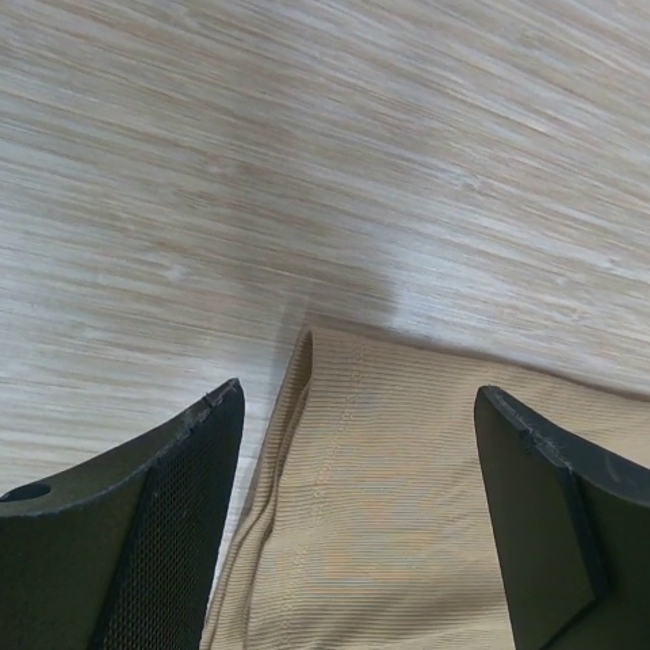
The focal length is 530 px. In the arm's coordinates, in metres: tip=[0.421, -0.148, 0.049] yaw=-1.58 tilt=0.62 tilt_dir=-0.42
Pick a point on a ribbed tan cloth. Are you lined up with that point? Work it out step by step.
Ribbed tan cloth: pixel (363, 547)
Spot straight below the gripper: (336, 352)
Gap right in the image ≈ 0.010 m
Gap up in the image ≈ -0.086 m
Image right, in the arm's axes = (cos(yaw), sin(yaw)) = (cos(-1.58), sin(-1.58)) = (-0.009, -1.000)
Image up, in the arm's axes = (-sin(yaw), cos(yaw)) = (1.000, -0.009)
Move = gap right × image right + gap up × image up = 0.010 × (-0.009, -1.000) + (-0.086) × (1.000, -0.009) = (-0.086, -0.009) m
Goal = tip + move = (0.421, -0.148) + (-0.086, -0.009) = (0.335, -0.157) m
Distance to move = √((-0.086)² + (-0.009)²) = 0.086 m
Lined up (within 0.02 m)? 0.086 ≥ 0.02, so no
